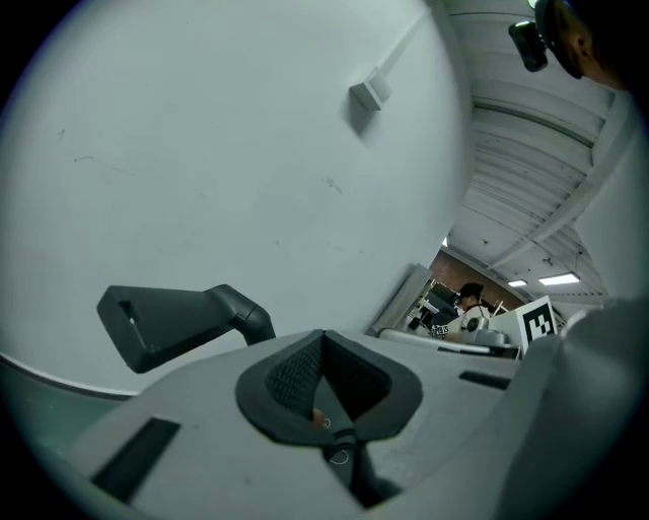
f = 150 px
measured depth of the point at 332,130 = 0.292 meters.
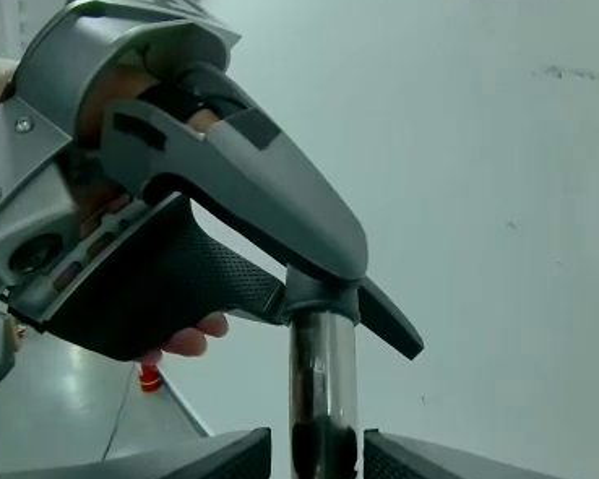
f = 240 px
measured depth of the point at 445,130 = 0.284 meters.
